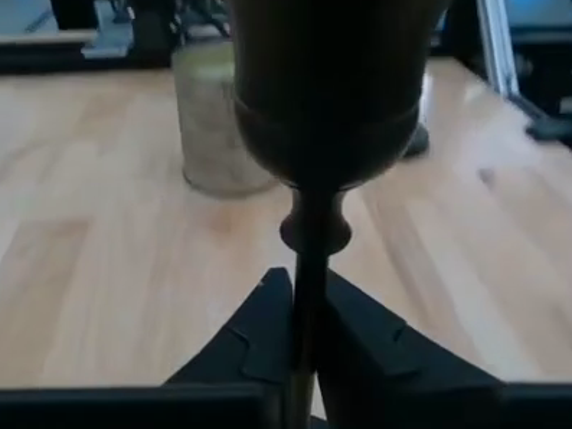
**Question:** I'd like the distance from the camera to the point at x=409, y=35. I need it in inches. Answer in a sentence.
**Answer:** In camera coordinates, the point at x=409, y=35 has a depth of 2.5 in.

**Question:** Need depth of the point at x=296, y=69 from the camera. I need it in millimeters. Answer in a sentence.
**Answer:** In camera coordinates, the point at x=296, y=69 has a depth of 63 mm.

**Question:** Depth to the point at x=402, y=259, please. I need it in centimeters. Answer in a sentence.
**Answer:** The distance between the lens and the point at x=402, y=259 is 28.3 cm.

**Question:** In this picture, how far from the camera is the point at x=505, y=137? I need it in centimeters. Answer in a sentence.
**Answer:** The depth of the point at x=505, y=137 is 41.0 cm.

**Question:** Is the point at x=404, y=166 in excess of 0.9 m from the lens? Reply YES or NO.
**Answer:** NO

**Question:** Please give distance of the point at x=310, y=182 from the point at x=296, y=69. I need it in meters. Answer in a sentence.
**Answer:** The distance from the point at x=310, y=182 to the point at x=296, y=69 is 0.018 m.

